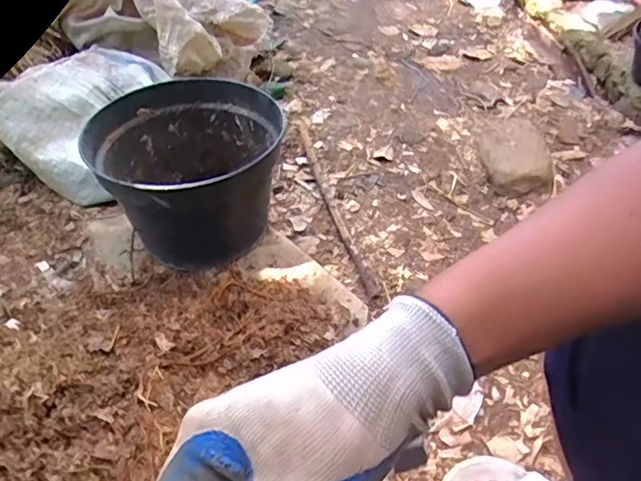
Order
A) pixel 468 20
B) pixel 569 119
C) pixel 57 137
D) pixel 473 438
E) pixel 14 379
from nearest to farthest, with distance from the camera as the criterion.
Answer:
pixel 14 379 < pixel 473 438 < pixel 57 137 < pixel 569 119 < pixel 468 20

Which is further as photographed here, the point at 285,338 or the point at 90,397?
the point at 285,338

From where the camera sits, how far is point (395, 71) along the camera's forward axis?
1.350 m

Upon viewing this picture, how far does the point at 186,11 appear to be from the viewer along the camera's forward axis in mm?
1159

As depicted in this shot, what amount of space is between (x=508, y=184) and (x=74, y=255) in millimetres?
837

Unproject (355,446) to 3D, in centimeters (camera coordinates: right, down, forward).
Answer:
(1.3, 7.9, 19.6)

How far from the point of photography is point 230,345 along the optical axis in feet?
2.422

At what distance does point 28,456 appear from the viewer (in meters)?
0.566

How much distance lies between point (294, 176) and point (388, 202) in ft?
0.687

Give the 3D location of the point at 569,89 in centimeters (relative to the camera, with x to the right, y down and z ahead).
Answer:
(60.3, -36.7, 124.4)

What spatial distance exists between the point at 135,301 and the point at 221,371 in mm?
227

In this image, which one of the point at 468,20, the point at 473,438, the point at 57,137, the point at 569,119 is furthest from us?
the point at 468,20

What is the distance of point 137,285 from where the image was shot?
2.867 ft

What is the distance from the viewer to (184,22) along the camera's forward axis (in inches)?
44.49

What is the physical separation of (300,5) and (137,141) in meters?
0.941

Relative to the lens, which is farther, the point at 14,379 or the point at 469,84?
the point at 469,84

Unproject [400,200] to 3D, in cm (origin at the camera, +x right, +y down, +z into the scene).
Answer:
(16.0, -7.9, 101.8)

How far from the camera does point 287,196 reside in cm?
103.9

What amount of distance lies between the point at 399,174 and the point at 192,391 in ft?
2.042

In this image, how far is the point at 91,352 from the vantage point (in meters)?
0.660

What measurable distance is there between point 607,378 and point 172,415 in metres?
0.494

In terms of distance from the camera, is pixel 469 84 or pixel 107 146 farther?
pixel 469 84

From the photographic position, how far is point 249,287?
84.8 cm
